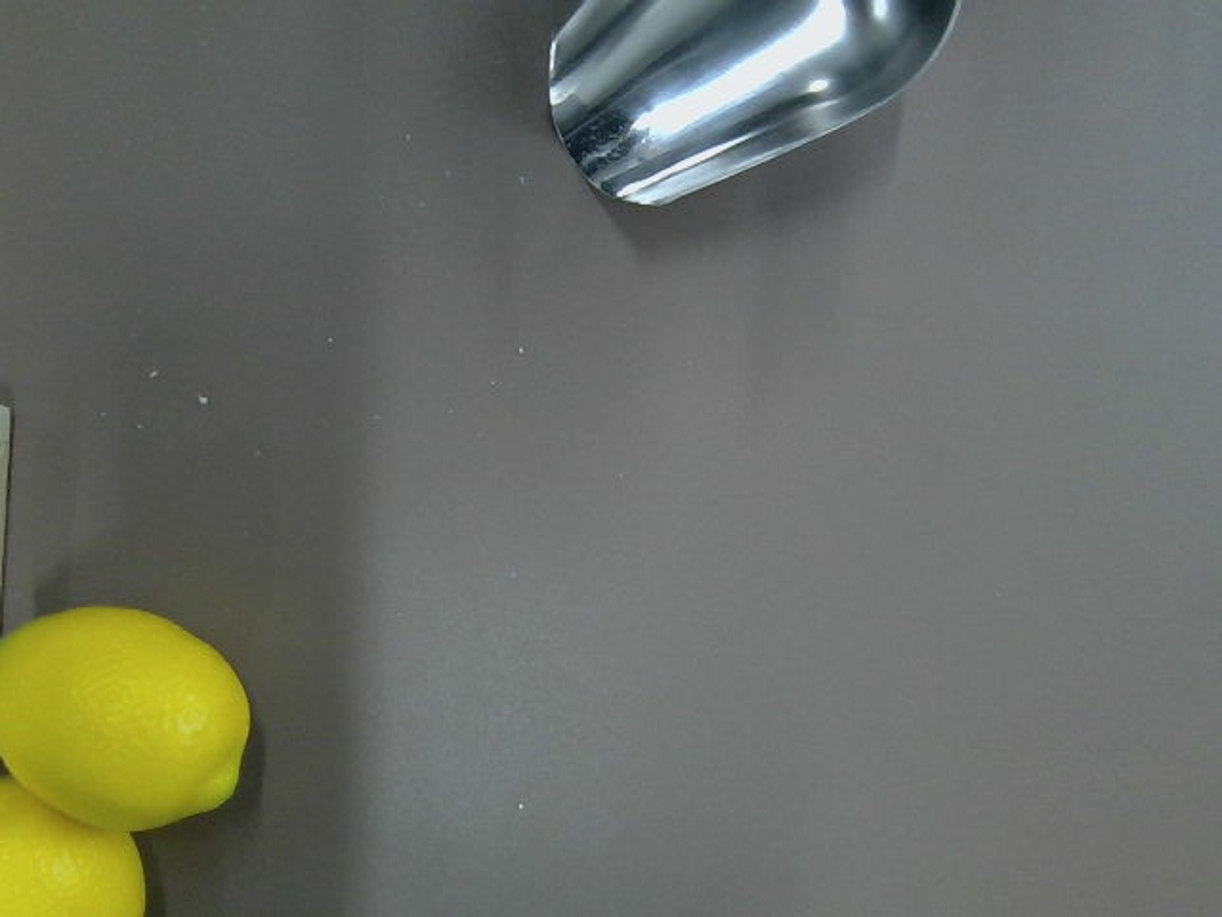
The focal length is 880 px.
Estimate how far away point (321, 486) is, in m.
0.336
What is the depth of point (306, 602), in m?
0.340
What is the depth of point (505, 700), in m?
0.351
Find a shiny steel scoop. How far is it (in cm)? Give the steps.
Location: (743, 86)
Edge pixels: (548, 102), (886, 102)
Apparent size = 886 - 548 = 338 px
Actual size: about 11.9 cm
Depth = focal length * actual size / apparent size = 880 * 11.9 / 338 = 31.0 cm
